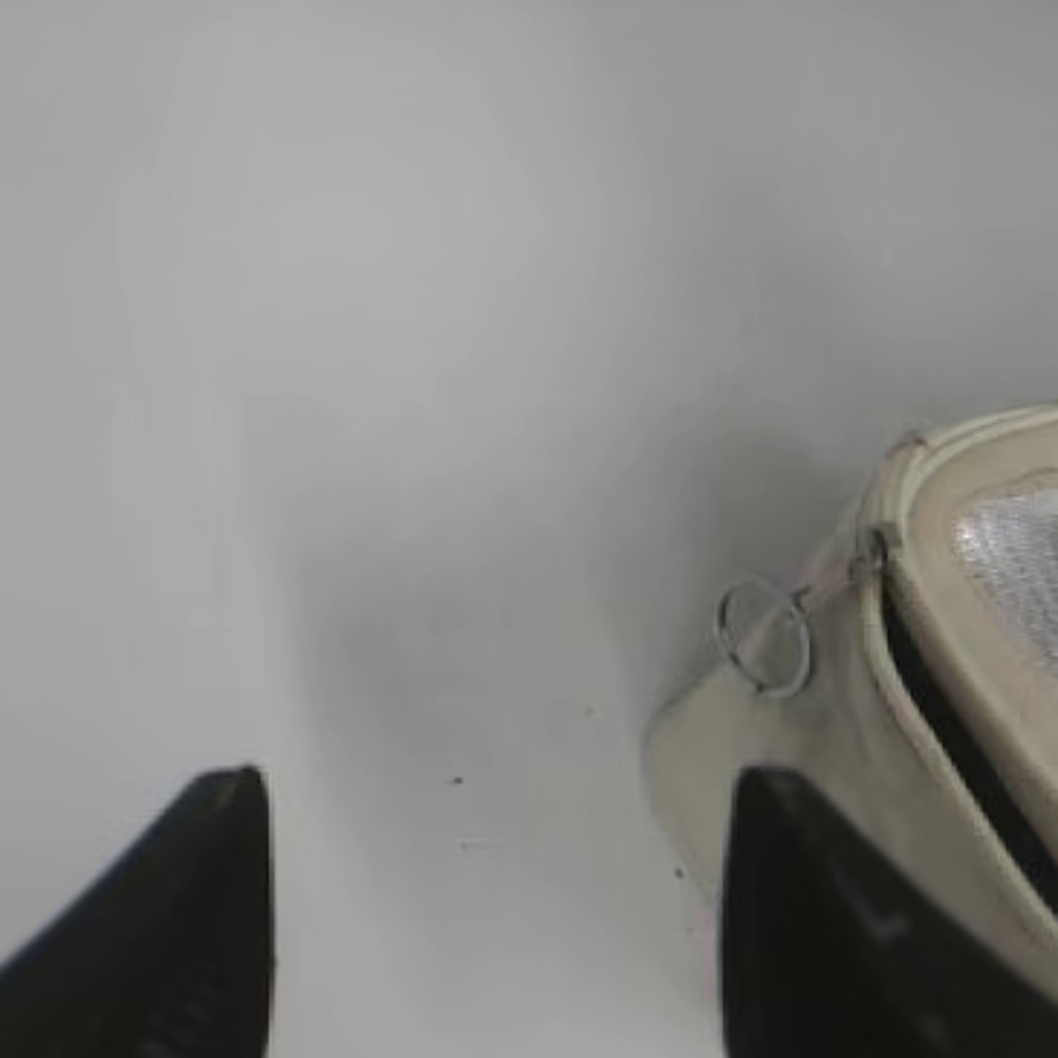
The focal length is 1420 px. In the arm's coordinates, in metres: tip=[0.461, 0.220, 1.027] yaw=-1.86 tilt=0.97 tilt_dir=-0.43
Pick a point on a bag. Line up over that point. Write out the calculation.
Bag: at (816, 738)
Where the gripper would land: below the picture
Offset right in the picture ≈ 0.110 m
Offset up in the picture ≈ 0.094 m
Picture right, in the arm's axes = (cos(yaw), sin(yaw)) = (cos(-1.86), sin(-1.86)) = (-0.285, -0.958)
Picture up, in the arm's axes = (-sin(yaw), cos(yaw)) = (0.958, -0.285)
Move = offset right × picture right + offset up × picture up = 0.110 × (-0.285, -0.958) + 0.094 × (0.958, -0.285) = (0.059, -0.132) m
Goal = tip + move = (0.461, 0.220) + (0.059, -0.132) = (0.520, 0.088) m
Length of the move = √(0.059² + (-0.132)²) = 0.145 m
Lined up before moving (within 0.02 m)? 0.145 ≥ 0.02, so no
